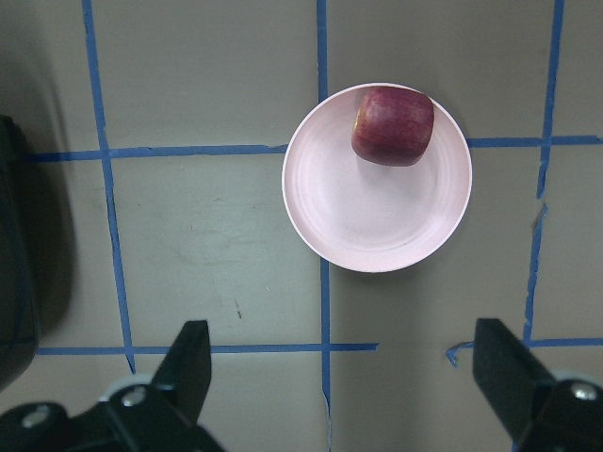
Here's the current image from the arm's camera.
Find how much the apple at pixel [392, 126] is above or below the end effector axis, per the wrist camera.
The apple at pixel [392, 126] is 7.5 centimeters up.
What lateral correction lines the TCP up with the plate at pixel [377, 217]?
Approximately 5.6 centimeters to the right.
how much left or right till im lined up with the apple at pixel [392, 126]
Maybe 5.7 centimeters to the right.
